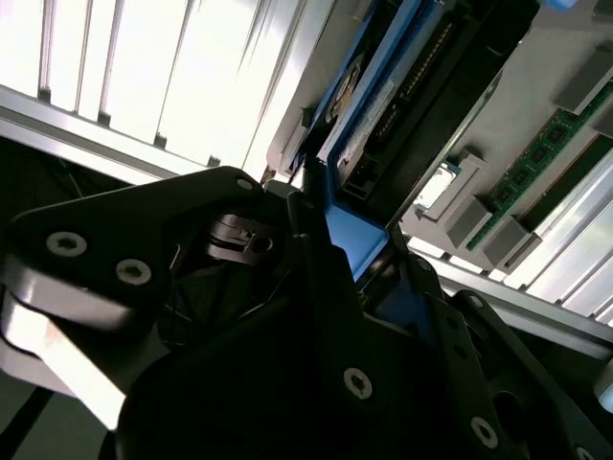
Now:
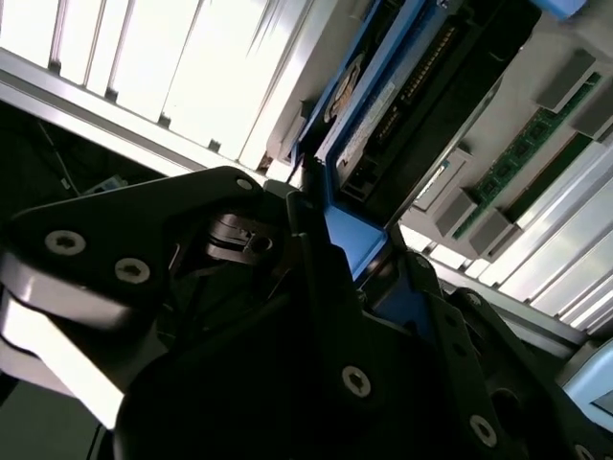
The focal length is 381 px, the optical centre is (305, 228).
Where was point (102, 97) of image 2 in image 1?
[95, 122]
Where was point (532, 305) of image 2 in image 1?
[563, 306]
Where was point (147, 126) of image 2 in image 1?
[143, 148]
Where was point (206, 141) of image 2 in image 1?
[205, 158]
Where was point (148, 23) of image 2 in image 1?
[135, 42]
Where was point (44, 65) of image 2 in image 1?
[34, 94]
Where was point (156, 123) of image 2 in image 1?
[152, 144]
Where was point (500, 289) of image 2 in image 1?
[528, 291]
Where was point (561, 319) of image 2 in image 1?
[597, 319]
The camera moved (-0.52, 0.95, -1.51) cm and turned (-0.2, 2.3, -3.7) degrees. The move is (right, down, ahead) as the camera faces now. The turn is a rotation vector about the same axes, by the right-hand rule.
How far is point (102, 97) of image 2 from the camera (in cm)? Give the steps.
Match in image 1: (95, 122)
Lens distortion: small
Corrected for the turn = (95, 122) rotated by (0.2, -2.3, 3.7) degrees = (82, 104)
Disparity in x = 82 - 102 = -20 px
Pixels from centre = 82 - 305 = -223 px
Depth = (focal length * move right - pixels from centre * move ahead) / disparity = (381 * (-0.52) - (-223) * (-1.51)) / (-20) = (-198.12 - 336.73) / (-20) = -534.85 / (-20) = 26.7 cm
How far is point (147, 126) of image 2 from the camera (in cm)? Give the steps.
Match in image 1: (143, 148)
Lens distortion: small
Corrected for the turn = (143, 148) rotated by (0.2, -2.3, 3.7) degrees = (130, 134)
Disparity in x = 130 - 147 = -17 px
Pixels from centre = 130 - 305 = -175 px
Depth = (focal length * move right - pixels from centre * move ahead) / disparity = (381 * (-0.52) - (-175) * (-1.51)) / (-17) = (-198.12 - 264.25) / (-17) = -462.37 / (-17) = 27.2 cm
